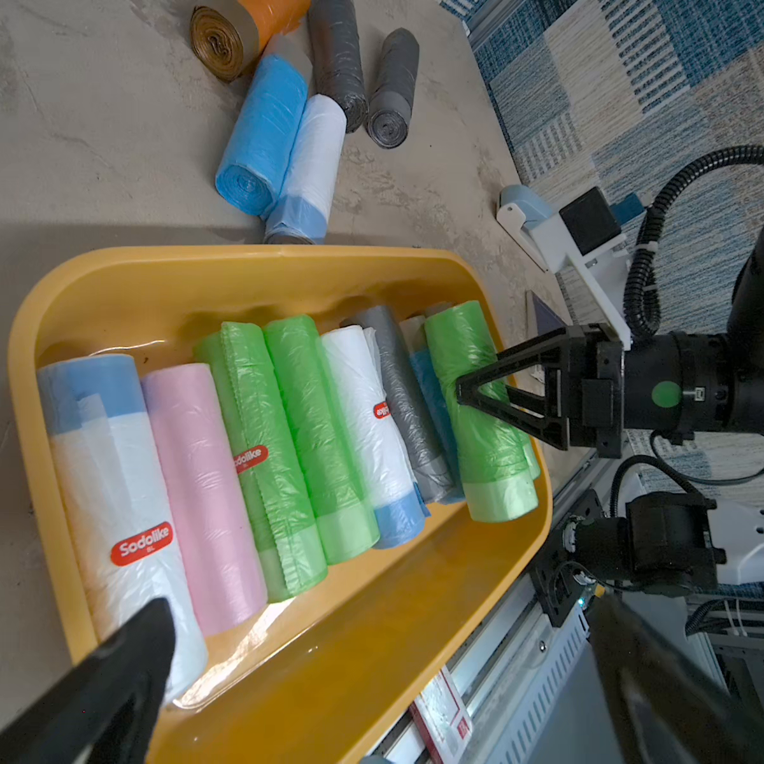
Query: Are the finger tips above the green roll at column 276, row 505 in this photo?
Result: no
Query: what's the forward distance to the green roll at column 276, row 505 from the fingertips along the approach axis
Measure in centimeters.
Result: approx. 12.1 centimeters
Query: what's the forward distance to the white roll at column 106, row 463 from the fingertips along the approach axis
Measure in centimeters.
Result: approx. 8.9 centimeters
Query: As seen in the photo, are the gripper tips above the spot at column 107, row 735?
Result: yes
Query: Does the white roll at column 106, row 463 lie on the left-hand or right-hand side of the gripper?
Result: left
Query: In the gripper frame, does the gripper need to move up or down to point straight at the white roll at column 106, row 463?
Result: down
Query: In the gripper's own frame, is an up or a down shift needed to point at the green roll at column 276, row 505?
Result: down
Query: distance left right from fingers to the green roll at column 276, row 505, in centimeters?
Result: left 6.2 centimeters
